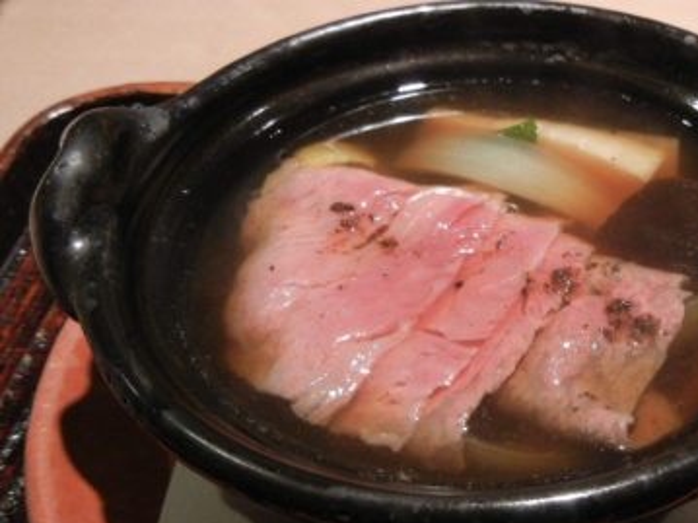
Input: I want to know how far the pink beef slice located at x=341, y=277 is from the camera. Answer in a sentence.
Output: It's roughly 26.3 cm from the lens.
Input: Identify the one closer to the camera: the surface at x=325, y=354 or the surface at x=572, y=28. Answer in a sentence.
Output: The nearer one is the surface at x=325, y=354.
Input: Determine the distance from the surface at x=399, y=232 to the thinly sliced beef located at x=436, y=315. Tell me briefly.
Output: Just about 2.5 cm.
Input: I'm checking: the pot handle located at x=90, y=197 further than 10 cm from the camera?
Output: yes
Input: How distant is the pot handle located at x=90, y=197 from the surface at x=325, y=354? Answer in a sentence.
Output: The distance is about 5.1 cm.
